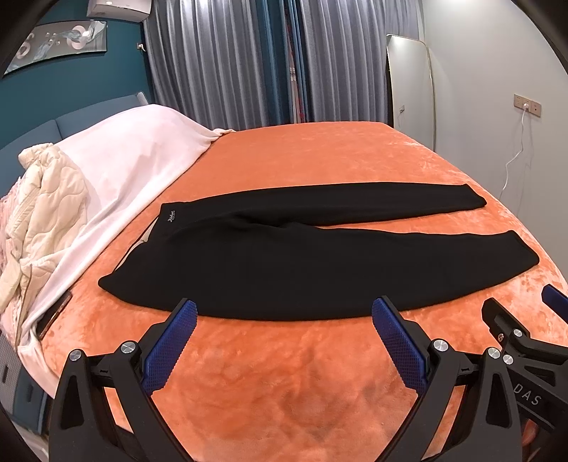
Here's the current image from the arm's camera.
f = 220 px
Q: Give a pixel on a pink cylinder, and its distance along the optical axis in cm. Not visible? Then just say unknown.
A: unknown
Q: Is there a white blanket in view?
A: yes
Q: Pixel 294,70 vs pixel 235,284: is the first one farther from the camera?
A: yes
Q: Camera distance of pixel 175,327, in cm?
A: 8.5 centimeters
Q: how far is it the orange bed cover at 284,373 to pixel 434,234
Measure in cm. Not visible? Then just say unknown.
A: 33.4 centimeters
